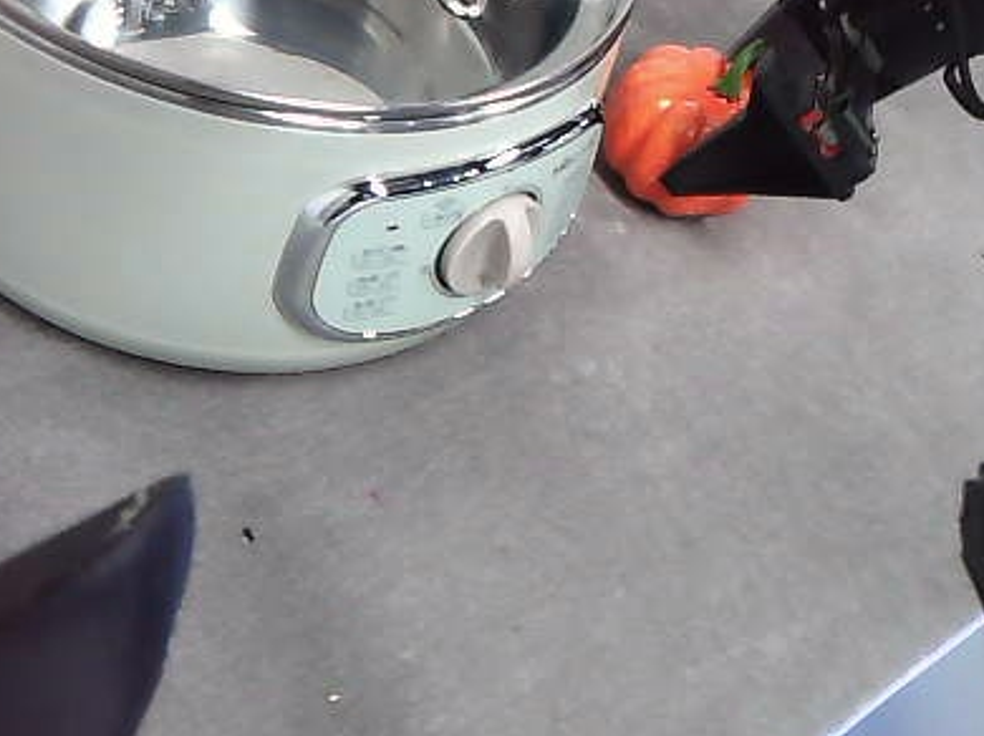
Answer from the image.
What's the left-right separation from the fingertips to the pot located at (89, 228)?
Left 145 mm

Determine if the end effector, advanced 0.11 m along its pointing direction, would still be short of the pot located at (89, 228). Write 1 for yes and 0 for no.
1

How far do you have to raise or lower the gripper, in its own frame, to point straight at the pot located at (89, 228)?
Down 33 mm

